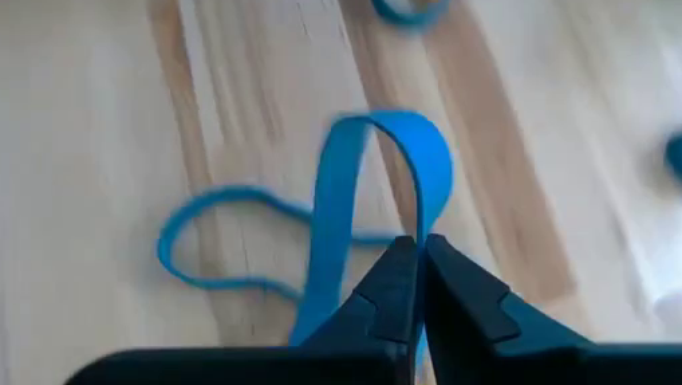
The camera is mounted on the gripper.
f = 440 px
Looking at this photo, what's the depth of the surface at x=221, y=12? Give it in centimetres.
24.3

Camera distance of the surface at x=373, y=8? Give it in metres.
0.257

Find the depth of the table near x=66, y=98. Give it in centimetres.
21.9

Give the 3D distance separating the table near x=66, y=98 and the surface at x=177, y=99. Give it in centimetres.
5.0

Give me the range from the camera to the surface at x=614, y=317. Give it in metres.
0.226

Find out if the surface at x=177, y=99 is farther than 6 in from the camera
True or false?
true

